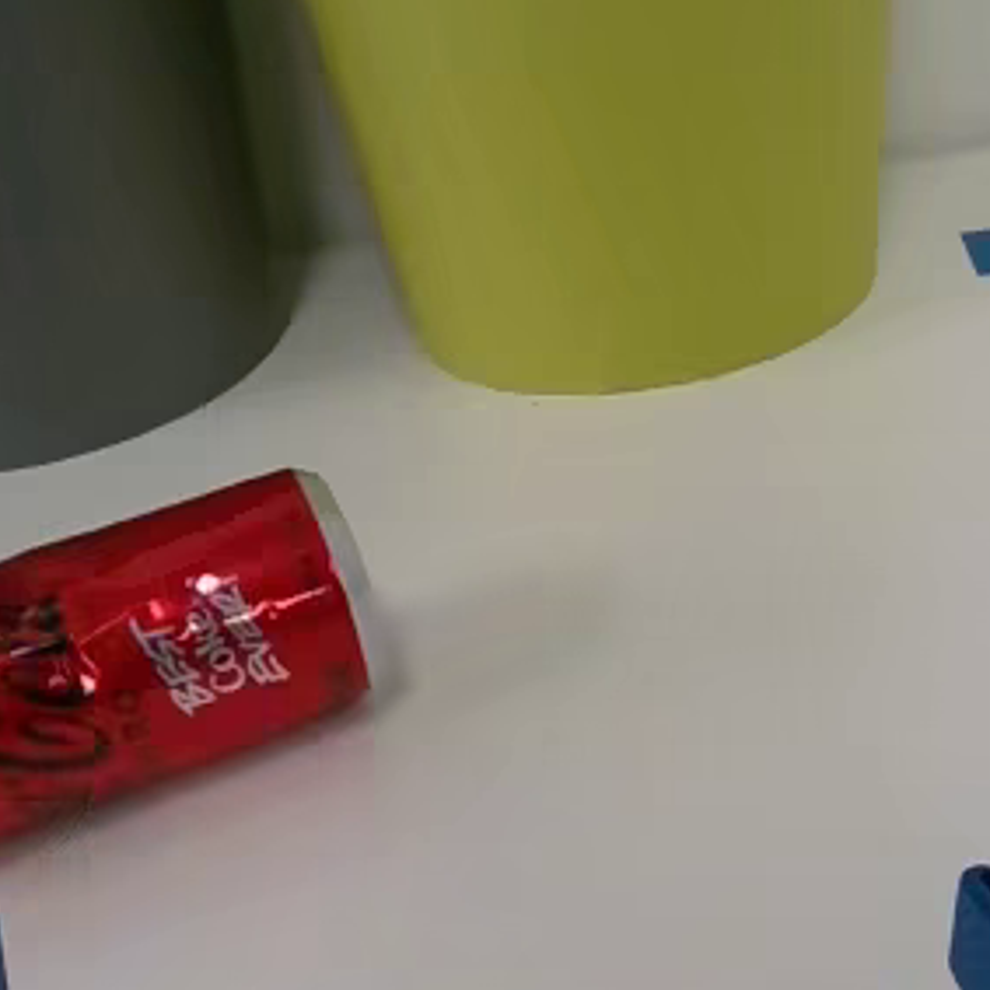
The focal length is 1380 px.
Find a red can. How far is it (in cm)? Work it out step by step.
Location: (82, 673)
Opposite edges: (60, 545), (148, 781)
Span in pixels = √((148 - 60)² + (781 - 545)²) = 252 px
Physical span ≈ 5.1 cm
Depth = focal length · physical span / span in pixels = 1380 · 5.1 / 252 = 27.9 cm
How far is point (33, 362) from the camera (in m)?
0.430
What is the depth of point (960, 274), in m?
0.437
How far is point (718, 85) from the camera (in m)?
0.362
